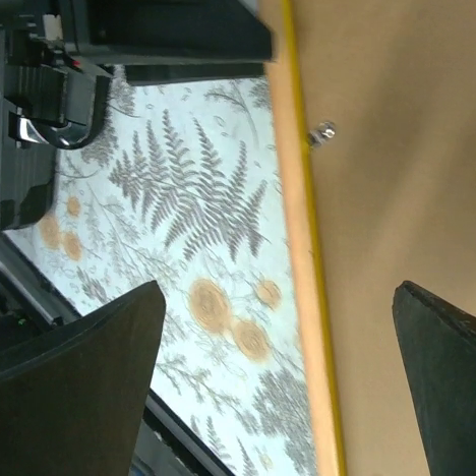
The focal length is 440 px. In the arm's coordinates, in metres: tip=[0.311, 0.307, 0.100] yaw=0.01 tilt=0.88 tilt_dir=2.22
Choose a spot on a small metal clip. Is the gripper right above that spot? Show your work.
Small metal clip: at (321, 134)
Spot straight below the gripper: (389, 240)
Gap right in the picture ≈ -0.038 m
Gap up in the picture ≈ 0.053 m
Picture right, in the arm's axes = (cos(yaw), sin(yaw)) = (cos(0.01), sin(0.01)) = (1.000, 0.010)
Picture up, in the arm's axes = (-sin(yaw), cos(yaw)) = (-0.010, 1.000)
Move = gap right · picture right + gap up · picture up = -0.038 · (1.000, 0.010) + 0.053 · (-0.010, 1.000) = (-0.039, 0.053) m
Goal = tip + move = (0.311, 0.307) + (-0.039, 0.053) = (0.272, 0.360) m
Length of the move = √((-0.039)² + 0.053²) = 0.066 m
Lined up (within 0.02 m)? 0.066 ≥ 0.02, so no
